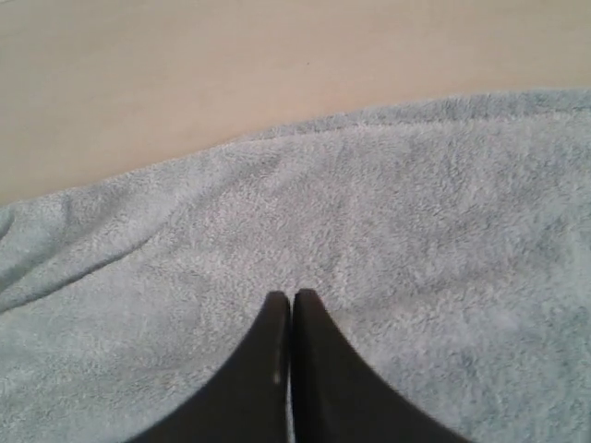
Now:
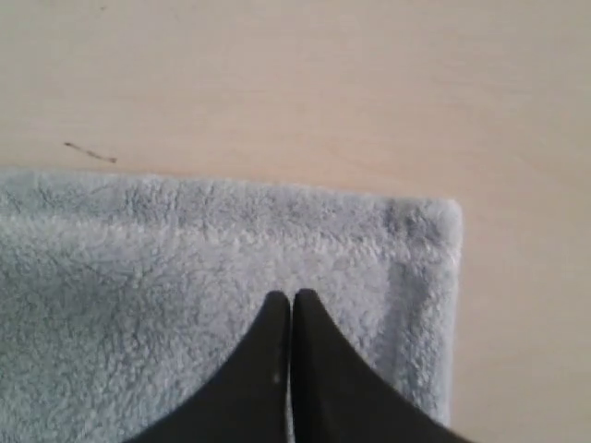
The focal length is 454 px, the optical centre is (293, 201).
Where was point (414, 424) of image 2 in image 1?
on the gripper
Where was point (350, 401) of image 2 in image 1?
on the gripper
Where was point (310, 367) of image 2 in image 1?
on the gripper
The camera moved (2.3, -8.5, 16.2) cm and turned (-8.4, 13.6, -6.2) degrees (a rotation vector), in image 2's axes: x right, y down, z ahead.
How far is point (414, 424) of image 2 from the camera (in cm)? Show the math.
In image 1: it moves with the camera, so can't triangulate
Depth by eye: about 6.3 cm
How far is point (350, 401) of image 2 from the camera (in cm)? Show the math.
In image 1: it moves with the camera, so can't triangulate
Depth by eye: about 6.9 cm
